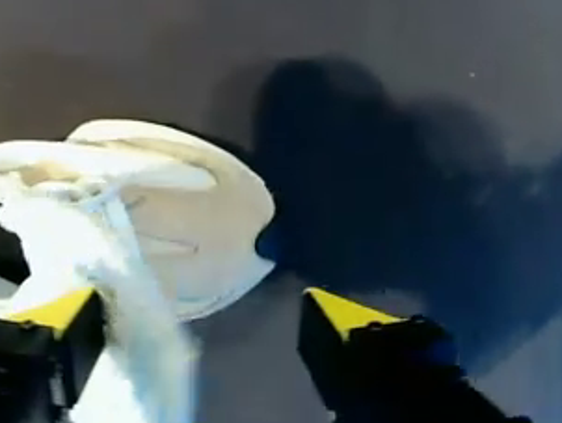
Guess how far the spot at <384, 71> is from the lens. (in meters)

0.199

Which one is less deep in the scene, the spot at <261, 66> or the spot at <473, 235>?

spot at <261, 66>

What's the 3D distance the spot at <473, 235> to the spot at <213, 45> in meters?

0.191

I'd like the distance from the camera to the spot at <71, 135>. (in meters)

0.189

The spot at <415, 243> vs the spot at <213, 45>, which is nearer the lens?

spot at <213, 45>

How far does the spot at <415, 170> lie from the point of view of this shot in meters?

0.213

